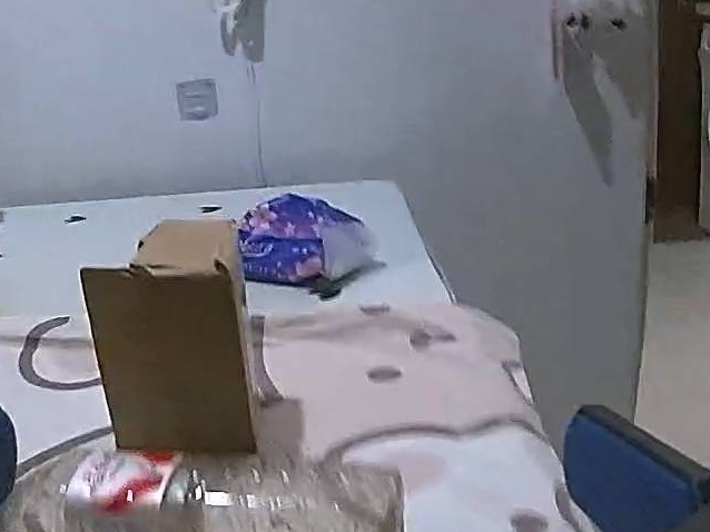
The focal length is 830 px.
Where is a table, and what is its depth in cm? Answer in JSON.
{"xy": [405, 409], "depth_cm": 54.7}
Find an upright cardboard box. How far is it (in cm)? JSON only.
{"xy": [174, 340], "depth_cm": 48.7}
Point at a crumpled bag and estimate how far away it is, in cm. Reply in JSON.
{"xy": [299, 238], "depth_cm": 79.5}
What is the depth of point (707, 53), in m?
2.90
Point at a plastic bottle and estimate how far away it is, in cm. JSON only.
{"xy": [198, 531], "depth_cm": 36.5}
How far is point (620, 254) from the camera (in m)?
1.25
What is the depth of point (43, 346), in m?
0.68
